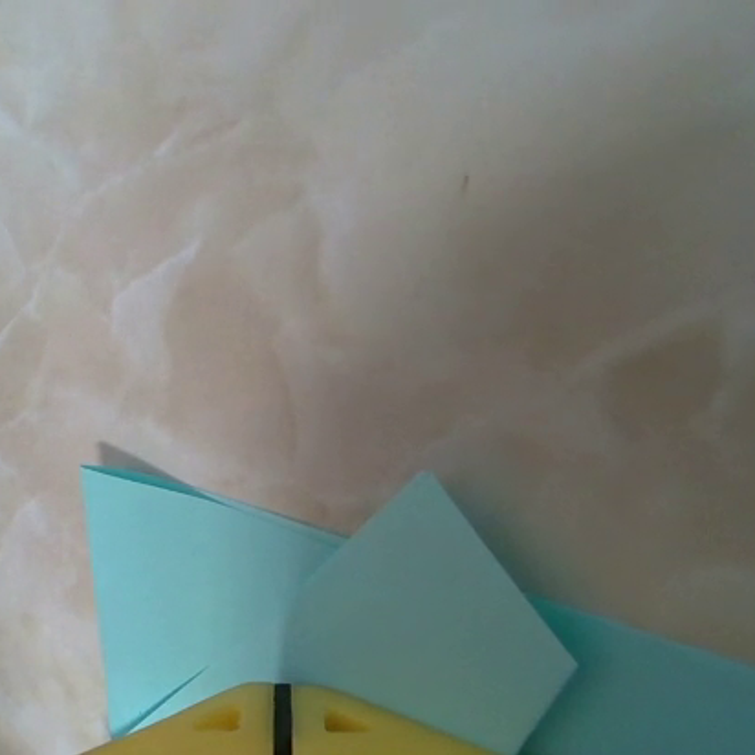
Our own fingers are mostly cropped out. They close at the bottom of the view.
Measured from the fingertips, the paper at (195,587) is 0.9 in away.
